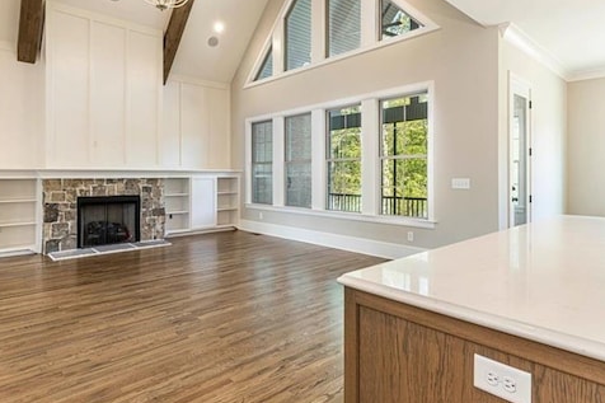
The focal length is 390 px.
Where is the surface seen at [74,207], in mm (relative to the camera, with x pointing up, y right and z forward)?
(-100, -3793, 6452)

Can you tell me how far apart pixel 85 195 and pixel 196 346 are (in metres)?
4.76

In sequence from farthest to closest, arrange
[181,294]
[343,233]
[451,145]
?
[343,233], [451,145], [181,294]

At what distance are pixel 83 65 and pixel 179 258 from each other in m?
3.57

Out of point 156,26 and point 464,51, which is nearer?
point 464,51

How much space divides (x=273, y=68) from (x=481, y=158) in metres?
4.46

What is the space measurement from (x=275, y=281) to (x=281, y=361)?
1.90 meters

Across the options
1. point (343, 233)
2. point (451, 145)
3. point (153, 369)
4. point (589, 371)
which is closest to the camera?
point (589, 371)

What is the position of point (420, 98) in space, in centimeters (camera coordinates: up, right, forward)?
(142, 162, 535)

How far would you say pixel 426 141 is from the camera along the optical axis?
5.31 m

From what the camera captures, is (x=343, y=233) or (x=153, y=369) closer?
(x=153, y=369)

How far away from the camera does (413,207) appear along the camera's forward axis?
554cm

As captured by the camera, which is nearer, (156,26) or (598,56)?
(598,56)

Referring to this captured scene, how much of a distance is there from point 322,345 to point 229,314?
100 centimetres

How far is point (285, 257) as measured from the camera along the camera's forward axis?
19.4 ft

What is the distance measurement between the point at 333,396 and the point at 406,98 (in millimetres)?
4265

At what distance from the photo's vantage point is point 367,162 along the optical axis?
5870mm

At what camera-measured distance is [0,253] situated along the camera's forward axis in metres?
6.02

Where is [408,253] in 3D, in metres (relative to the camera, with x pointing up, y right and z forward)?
(-0.70, 1.44, 5.40)

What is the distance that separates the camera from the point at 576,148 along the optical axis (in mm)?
6459

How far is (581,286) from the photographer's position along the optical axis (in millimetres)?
1274

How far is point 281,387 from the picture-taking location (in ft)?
8.11

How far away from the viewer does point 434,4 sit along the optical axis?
4.91m
